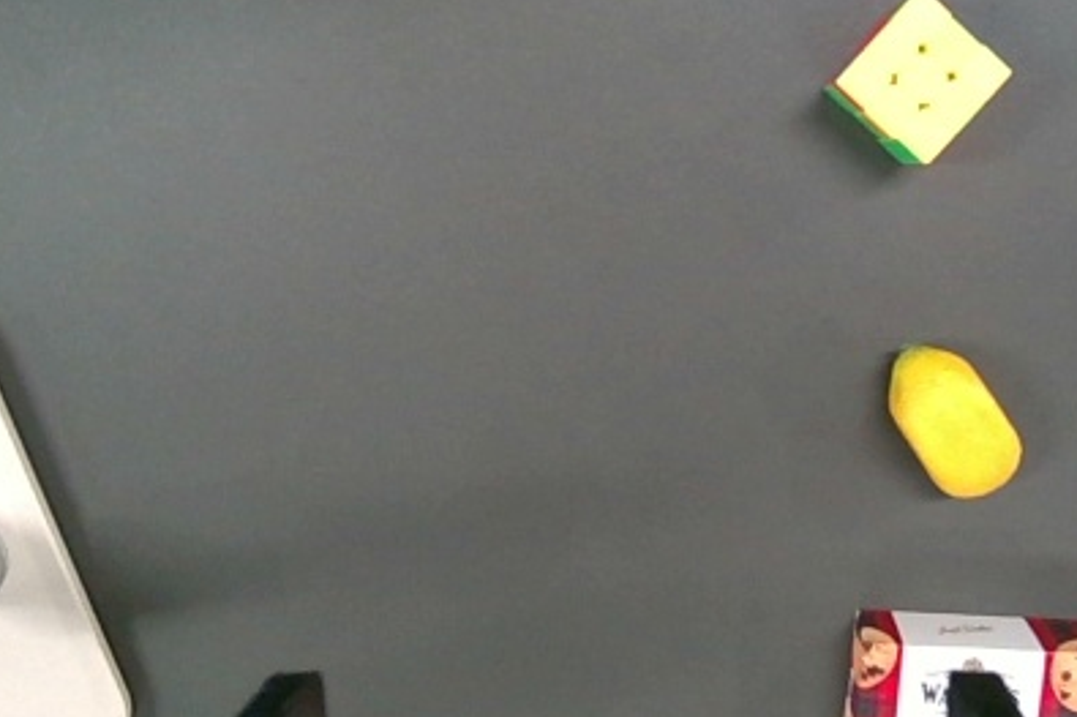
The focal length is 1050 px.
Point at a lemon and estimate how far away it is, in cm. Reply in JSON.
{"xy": [966, 445], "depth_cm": 50.5}
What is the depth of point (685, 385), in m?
0.548
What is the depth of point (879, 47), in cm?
46.4
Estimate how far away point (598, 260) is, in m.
0.535
